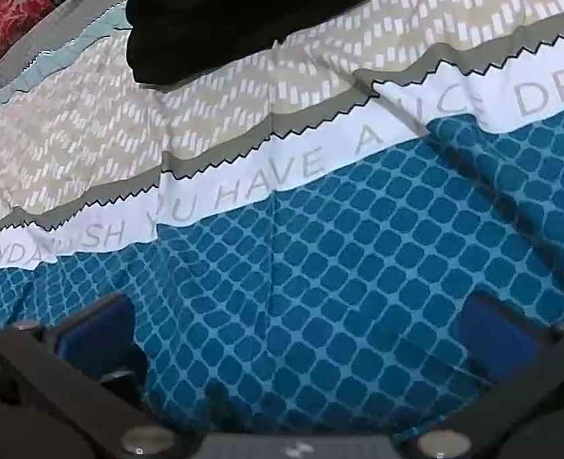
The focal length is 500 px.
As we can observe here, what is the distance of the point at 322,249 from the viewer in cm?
20.9

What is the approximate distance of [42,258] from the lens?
1.123 feet

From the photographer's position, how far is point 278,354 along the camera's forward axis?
0.187 metres

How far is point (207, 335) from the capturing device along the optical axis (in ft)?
0.673

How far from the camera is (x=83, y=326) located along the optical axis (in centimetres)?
10.5

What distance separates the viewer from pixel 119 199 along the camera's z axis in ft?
1.064

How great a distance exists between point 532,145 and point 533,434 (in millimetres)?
159

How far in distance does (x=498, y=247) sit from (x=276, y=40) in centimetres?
23.4

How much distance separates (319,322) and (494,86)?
133 mm

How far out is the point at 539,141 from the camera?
0.607 feet

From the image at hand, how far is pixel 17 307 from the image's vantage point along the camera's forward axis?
0.301 metres

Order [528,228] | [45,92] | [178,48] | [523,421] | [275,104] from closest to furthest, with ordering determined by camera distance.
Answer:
1. [523,421]
2. [528,228]
3. [275,104]
4. [178,48]
5. [45,92]

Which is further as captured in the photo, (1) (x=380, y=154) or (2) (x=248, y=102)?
(2) (x=248, y=102)

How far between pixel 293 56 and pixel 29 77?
48.6 cm

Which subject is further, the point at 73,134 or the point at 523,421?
the point at 73,134

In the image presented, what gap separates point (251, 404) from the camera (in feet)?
0.607

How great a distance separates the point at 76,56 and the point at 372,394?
0.566 metres

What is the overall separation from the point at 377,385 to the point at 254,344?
0.170 feet

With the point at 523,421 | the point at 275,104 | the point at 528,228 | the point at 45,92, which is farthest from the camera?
the point at 45,92

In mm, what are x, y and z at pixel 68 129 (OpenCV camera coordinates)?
(-198, -88, 431)

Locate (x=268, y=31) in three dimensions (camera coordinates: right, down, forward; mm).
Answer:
(-10, -140, 338)

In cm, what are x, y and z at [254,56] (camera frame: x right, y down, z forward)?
(-2.0, -12.4, 34.9)

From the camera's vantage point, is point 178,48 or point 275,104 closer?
point 275,104
